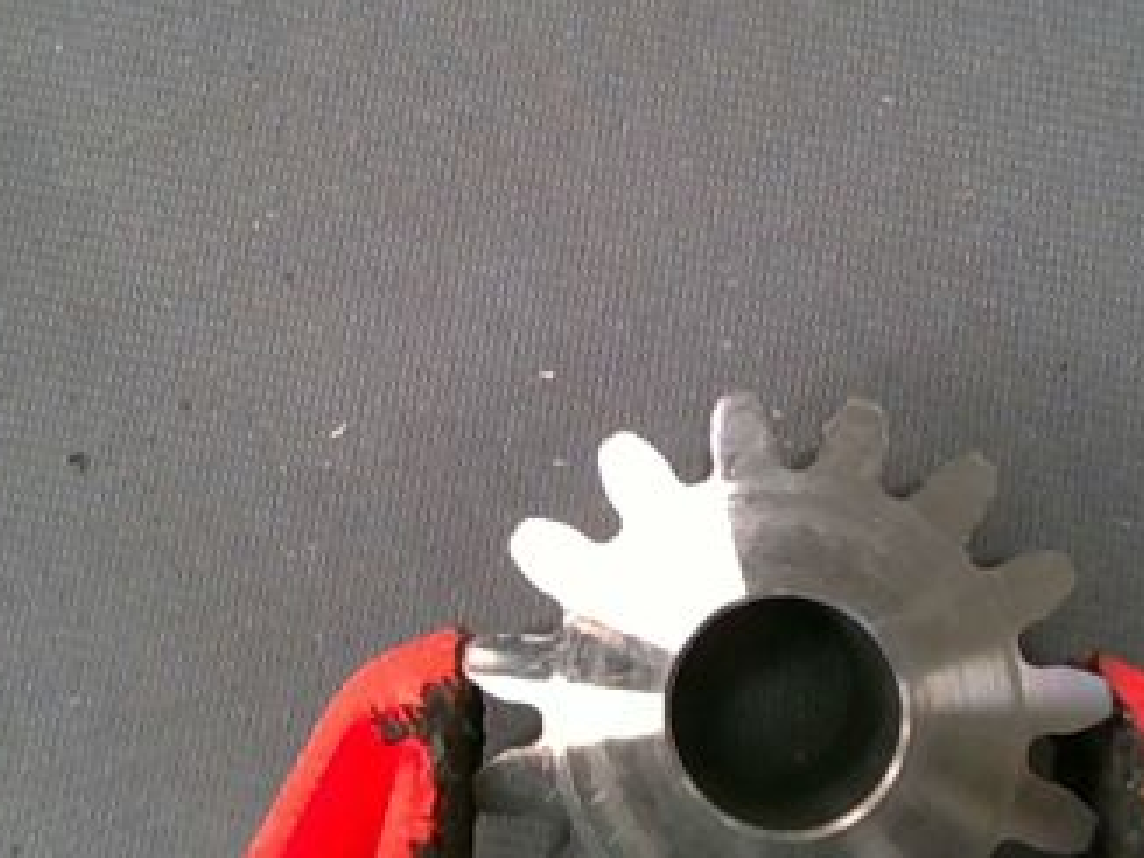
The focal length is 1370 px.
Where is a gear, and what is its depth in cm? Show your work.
Position in the image: (781, 688)
Opposite edges: (511, 750), (1102, 689)
Span in pixels = sqrt((1102 - 511)^2 + (750 - 689)^2) = 594 px
Real span ≈ 3.9 cm
Depth = focal length * real span / span in pixels = 1370 * 3.9 / 594 = 9.0 cm
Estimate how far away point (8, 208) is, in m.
0.119
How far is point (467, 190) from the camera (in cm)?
11.9
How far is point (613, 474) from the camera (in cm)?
9.4
